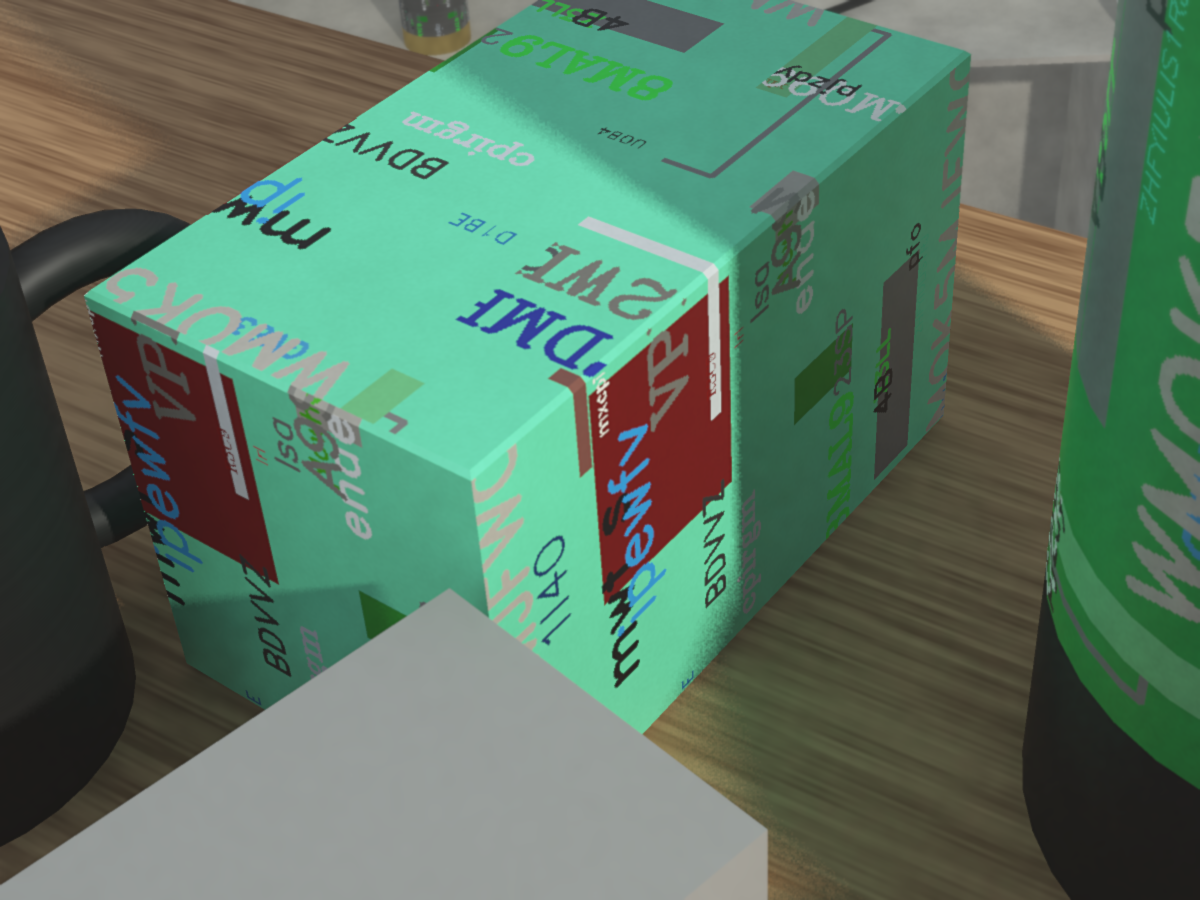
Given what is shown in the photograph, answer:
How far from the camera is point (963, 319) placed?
376 mm

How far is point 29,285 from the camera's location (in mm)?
280

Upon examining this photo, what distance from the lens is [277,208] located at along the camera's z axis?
0.920 ft

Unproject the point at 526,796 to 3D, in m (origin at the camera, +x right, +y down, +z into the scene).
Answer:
(-0.008, 0.039, 0.217)

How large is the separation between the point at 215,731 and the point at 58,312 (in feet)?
0.41

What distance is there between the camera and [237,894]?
0.684ft

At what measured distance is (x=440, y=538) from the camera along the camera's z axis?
0.803ft

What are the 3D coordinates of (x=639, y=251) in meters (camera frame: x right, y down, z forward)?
(0.005, -0.027, 0.267)

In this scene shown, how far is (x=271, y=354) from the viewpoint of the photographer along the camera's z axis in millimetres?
254

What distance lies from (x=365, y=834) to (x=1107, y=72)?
1.35 meters

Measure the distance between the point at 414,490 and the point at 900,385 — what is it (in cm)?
11.7

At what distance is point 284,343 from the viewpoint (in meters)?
0.26

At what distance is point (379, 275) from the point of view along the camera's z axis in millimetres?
266

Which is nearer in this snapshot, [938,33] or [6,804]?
[6,804]

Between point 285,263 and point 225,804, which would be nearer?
point 225,804

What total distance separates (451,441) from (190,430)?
0.166ft

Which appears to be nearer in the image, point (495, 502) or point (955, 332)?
point (495, 502)

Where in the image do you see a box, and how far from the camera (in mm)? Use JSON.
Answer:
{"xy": [551, 343], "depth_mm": 252}
